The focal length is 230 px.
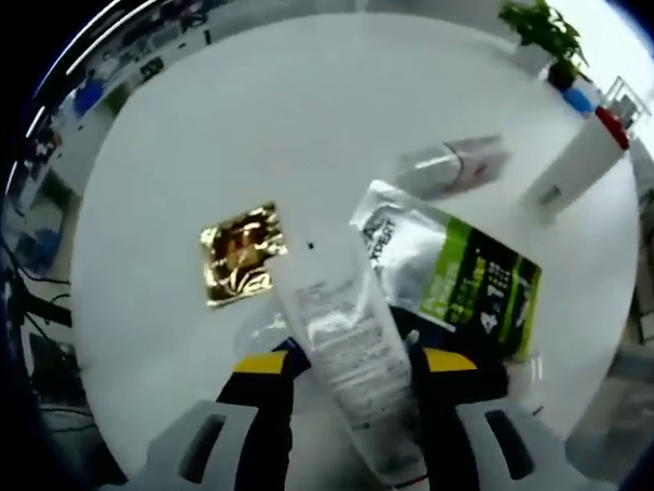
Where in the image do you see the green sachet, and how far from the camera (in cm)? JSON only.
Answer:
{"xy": [466, 281], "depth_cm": 13.2}

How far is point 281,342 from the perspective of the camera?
130 mm

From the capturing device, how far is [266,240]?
0.157 meters

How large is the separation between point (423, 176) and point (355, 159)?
6.0 cm

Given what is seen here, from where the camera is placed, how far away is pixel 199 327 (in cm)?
13.7

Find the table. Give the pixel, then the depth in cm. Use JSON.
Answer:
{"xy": [196, 130], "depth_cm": 22.8}

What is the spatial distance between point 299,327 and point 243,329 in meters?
0.047

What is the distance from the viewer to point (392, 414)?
0.087m

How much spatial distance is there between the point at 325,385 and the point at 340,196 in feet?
0.417

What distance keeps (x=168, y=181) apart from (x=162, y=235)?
0.220 feet

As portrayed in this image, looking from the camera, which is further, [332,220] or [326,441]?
[332,220]

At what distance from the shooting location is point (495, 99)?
236 millimetres

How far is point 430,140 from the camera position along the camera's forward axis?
0.190 metres

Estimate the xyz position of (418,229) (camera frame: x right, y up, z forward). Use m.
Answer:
(0.063, 0.012, 0.150)

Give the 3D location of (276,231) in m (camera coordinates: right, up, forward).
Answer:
(-0.036, 0.010, 0.160)

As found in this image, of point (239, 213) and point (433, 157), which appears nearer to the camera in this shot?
point (433, 157)

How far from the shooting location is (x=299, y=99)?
0.229 m

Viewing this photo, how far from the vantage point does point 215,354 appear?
0.129 meters

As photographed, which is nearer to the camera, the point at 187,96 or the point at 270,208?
the point at 270,208
